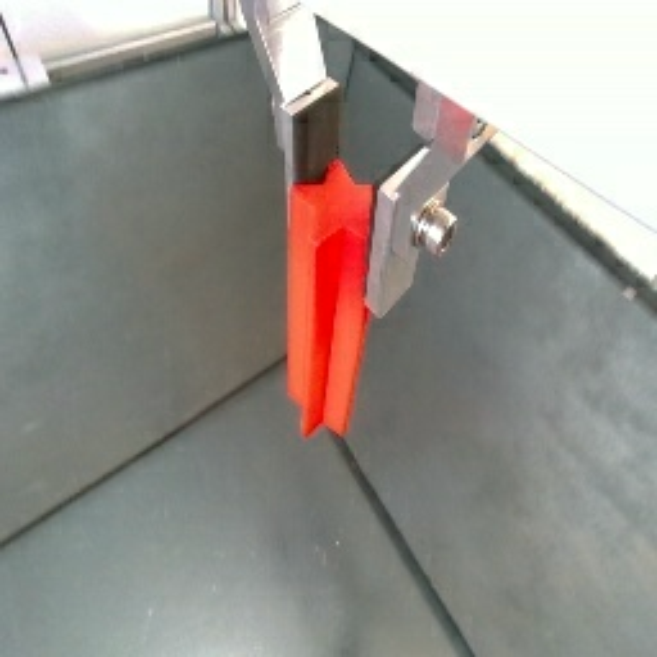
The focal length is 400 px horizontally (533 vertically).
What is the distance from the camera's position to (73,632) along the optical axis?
272 mm

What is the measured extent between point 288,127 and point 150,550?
27.0 centimetres

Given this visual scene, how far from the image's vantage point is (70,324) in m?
0.297

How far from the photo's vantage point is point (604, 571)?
0.793 ft

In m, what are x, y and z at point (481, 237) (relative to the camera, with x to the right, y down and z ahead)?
(0.120, -0.053, 0.301)

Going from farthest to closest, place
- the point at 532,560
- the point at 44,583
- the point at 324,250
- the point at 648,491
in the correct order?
1. the point at 44,583
2. the point at 532,560
3. the point at 648,491
4. the point at 324,250

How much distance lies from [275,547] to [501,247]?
239mm

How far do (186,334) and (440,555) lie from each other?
0.238 metres

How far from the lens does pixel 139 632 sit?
0.275m

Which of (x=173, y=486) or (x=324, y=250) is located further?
(x=173, y=486)

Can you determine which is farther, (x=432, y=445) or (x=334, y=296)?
(x=432, y=445)

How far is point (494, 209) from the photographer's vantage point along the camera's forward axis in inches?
11.73

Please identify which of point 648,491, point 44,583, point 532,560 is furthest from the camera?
point 44,583

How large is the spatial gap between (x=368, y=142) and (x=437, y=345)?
0.526 feet

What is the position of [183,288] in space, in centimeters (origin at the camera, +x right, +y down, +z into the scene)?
(-11.4, -2.7, 33.3)

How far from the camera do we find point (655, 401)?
237 mm

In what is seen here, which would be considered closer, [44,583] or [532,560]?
[532,560]

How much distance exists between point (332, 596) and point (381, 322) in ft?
0.537

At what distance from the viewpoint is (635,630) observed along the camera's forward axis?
232 millimetres

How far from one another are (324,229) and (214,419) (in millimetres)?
250

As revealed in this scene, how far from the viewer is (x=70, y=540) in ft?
0.980

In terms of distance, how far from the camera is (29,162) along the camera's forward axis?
27.8cm

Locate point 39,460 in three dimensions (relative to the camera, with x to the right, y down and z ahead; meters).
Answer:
(-0.208, 0.072, 0.295)
